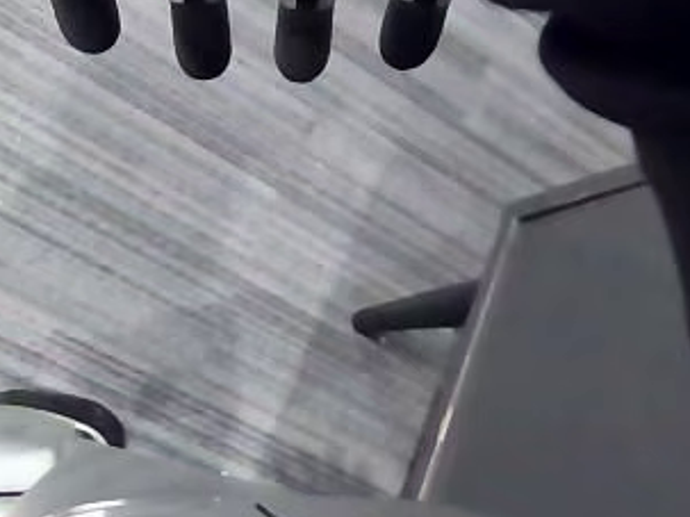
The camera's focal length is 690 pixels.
The point at (x=490, y=140) or the point at (x=46, y=212): which one is farther away from the camera?
=> the point at (x=490, y=140)
From this vantage point, how far off is the point at (x=226, y=201)?
=> 63.9cm
distance from camera to the point at (x=89, y=37)?
=> 15.5cm
Please determine whether the point at (x=479, y=397) is closer to the camera than the point at (x=354, y=329). (yes/no)
=> yes
Find the distance between the point at (x=340, y=285) and the camera.
=> 68.1cm
What is the direct line distance between the point at (x=340, y=285) and the point at (x=46, y=212)?
=> 27.7cm
